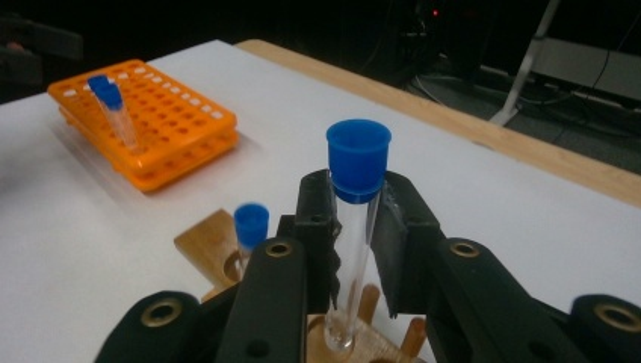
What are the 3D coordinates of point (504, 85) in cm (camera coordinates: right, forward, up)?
(107.4, 189.1, 56.2)

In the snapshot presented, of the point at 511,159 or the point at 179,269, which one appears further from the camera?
the point at 511,159

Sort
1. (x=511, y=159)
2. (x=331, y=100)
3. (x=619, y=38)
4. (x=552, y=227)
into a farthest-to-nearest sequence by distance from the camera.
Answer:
(x=619, y=38) > (x=331, y=100) > (x=511, y=159) > (x=552, y=227)

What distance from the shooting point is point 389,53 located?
1592 millimetres

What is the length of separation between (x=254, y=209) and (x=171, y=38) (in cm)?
131.4

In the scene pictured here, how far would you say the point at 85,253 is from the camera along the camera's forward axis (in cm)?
28.5

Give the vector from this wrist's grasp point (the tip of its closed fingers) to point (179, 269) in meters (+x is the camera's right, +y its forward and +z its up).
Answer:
(-0.126, 0.161, -0.065)

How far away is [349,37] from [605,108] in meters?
1.366

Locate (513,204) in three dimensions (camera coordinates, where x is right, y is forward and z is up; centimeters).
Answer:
(19.6, 33.0, -2.3)

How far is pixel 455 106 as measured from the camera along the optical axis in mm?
1715

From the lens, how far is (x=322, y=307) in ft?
0.282

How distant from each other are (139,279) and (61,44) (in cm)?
25.4

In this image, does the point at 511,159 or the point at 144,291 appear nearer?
the point at 144,291

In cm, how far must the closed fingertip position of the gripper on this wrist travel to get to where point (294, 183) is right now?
24.3

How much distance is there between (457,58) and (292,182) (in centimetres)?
177.1

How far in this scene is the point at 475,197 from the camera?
33.7cm

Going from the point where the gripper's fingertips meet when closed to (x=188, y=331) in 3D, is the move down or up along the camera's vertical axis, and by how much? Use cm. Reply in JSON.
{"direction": "down", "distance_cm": 1.6}

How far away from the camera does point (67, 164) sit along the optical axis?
37.4cm

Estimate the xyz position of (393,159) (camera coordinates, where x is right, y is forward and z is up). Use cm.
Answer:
(8.7, 38.4, 2.6)

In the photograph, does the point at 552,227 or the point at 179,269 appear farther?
the point at 552,227

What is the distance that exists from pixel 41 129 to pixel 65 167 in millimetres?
108

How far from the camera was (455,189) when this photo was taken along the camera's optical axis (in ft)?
1.136

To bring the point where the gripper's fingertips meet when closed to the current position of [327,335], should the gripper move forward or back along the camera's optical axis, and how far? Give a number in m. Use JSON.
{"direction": "forward", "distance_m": 0.018}

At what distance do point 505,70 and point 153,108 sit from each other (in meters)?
2.107

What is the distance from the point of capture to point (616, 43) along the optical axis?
1.402 metres

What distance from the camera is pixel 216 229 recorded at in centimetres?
19.7

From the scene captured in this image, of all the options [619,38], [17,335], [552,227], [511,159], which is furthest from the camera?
[619,38]
